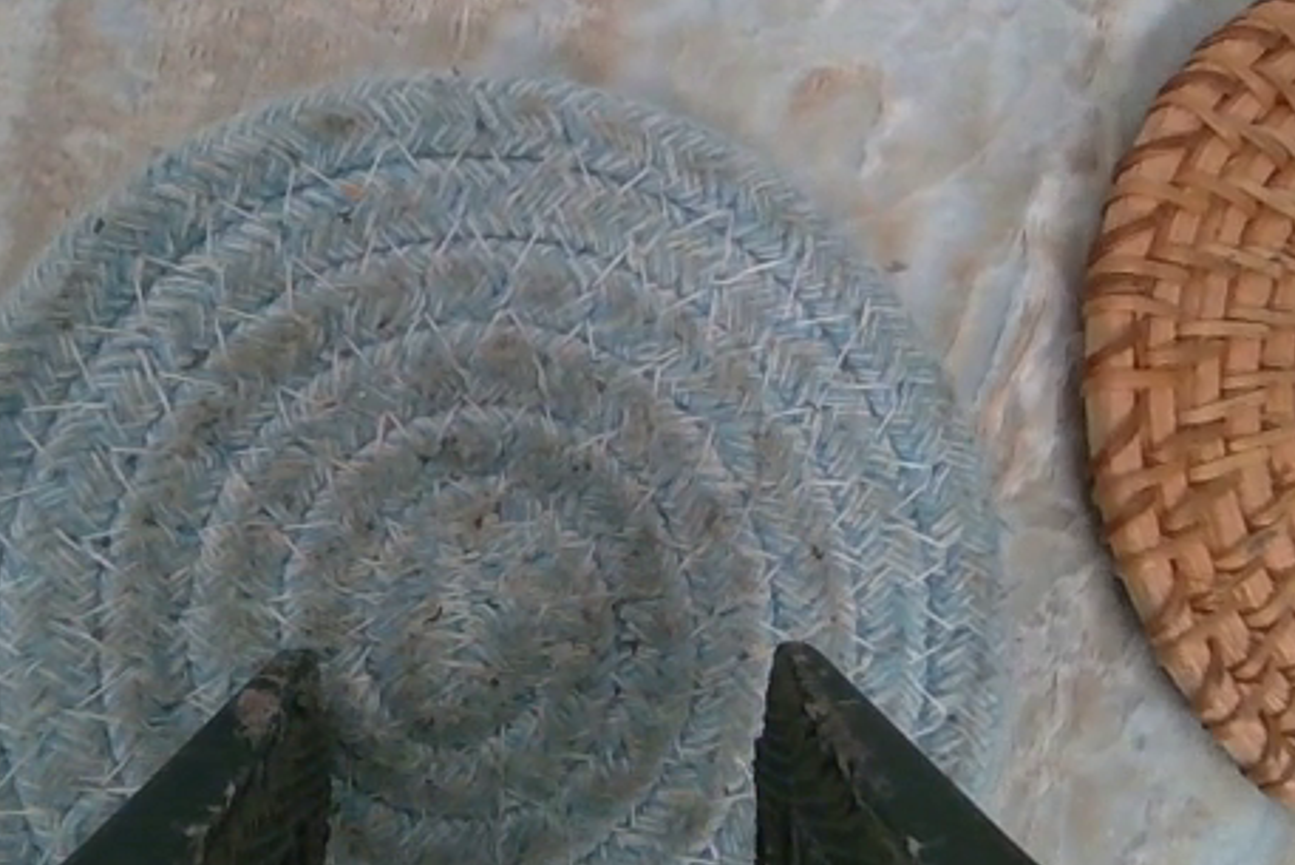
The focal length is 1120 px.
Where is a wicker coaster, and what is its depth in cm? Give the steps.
Position in the image: (1285, 406)
Edges: (1260, 1), (1260, 784)
Span in pixels = 784 - 1 = 783 px
Actual span ≈ 8.5 cm
Distance = focal length * actual span / span in pixels = 1120 * 8.5 / 783 = 12.2 cm
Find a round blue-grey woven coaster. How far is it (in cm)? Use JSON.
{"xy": [449, 492], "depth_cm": 10.5}
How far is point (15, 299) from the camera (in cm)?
10.2
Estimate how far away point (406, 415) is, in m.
0.103
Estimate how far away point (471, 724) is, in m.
0.101
